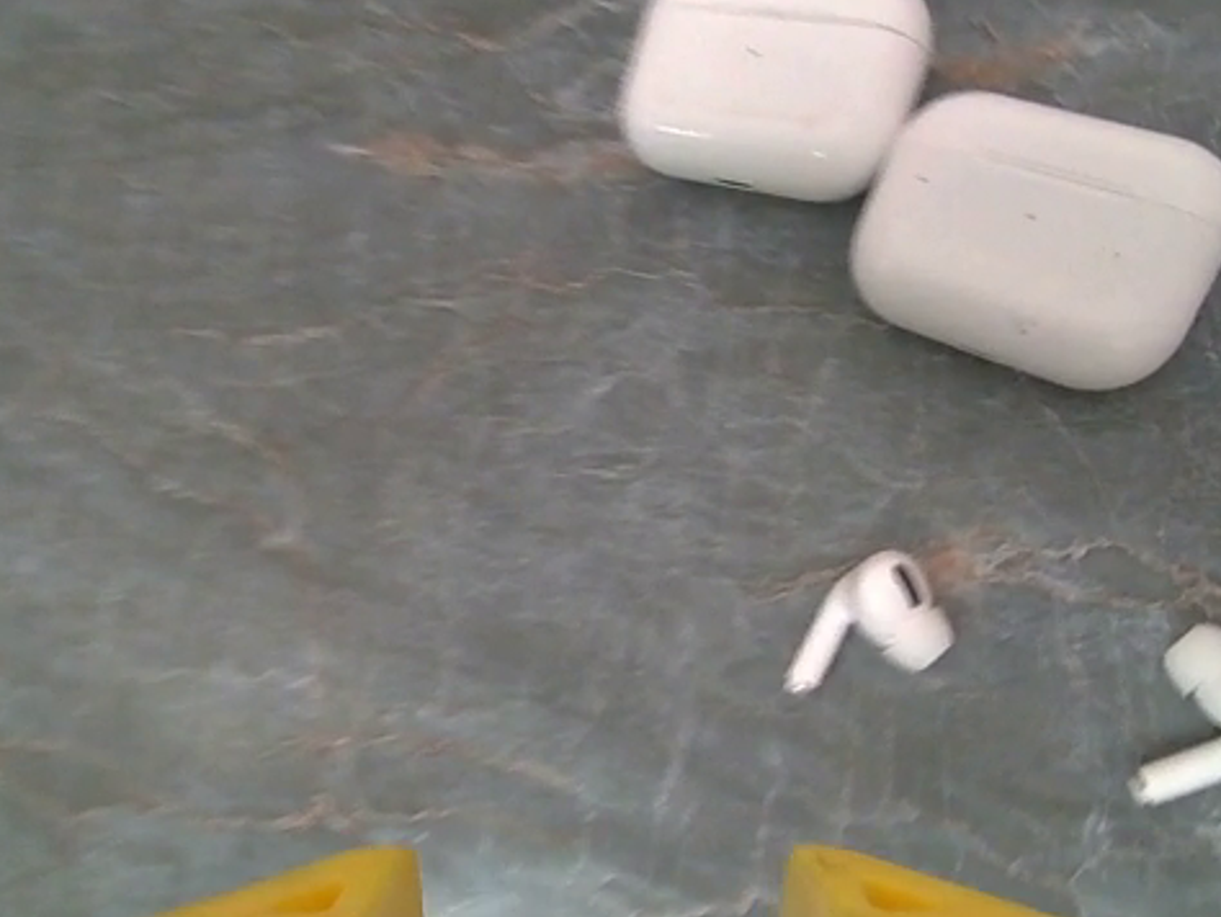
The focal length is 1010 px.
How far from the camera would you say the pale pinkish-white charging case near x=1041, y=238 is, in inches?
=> 6.7 in or so.
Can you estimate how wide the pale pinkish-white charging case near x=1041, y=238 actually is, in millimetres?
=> The pale pinkish-white charging case near x=1041, y=238: about 58 mm.
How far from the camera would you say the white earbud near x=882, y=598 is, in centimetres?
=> It's about 18.1 cm away.
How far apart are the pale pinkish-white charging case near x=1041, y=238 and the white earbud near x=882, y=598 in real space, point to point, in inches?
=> Approximately 2.7 in.
